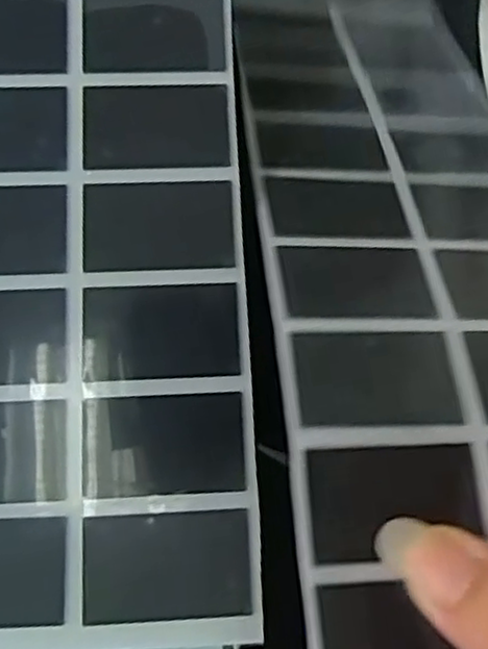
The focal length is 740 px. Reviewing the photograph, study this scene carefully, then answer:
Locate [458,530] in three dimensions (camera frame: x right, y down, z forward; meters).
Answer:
(0.046, 0.044, 0.165)

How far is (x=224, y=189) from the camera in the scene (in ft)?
0.665

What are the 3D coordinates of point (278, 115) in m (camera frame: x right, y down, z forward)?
(0.011, -0.069, 0.239)

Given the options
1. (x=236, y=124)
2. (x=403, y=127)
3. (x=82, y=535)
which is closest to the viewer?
(x=82, y=535)

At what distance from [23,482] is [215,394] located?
0.052 metres

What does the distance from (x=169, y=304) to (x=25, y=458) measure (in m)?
0.053

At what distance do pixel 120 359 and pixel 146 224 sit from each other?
0.122 feet

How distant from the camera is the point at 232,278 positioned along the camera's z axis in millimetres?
199

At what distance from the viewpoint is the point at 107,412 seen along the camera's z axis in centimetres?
19.1

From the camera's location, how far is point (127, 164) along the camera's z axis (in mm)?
202

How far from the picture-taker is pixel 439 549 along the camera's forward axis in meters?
0.161

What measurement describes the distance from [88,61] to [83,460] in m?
0.110

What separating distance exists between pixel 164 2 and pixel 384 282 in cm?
16.5

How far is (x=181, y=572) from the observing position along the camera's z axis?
0.187 m

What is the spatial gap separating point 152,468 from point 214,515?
0.063ft

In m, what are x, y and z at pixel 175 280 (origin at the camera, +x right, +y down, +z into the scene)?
(-0.019, -0.012, 0.198)

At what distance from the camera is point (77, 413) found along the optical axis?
0.191m

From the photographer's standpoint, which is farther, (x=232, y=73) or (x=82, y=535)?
(x=232, y=73)

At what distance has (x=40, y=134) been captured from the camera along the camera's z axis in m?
0.202

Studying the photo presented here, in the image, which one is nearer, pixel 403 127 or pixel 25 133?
pixel 25 133

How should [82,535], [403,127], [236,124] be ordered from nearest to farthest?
[82,535], [236,124], [403,127]

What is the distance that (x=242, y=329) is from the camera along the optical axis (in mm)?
197

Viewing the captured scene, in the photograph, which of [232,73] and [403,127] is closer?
[232,73]
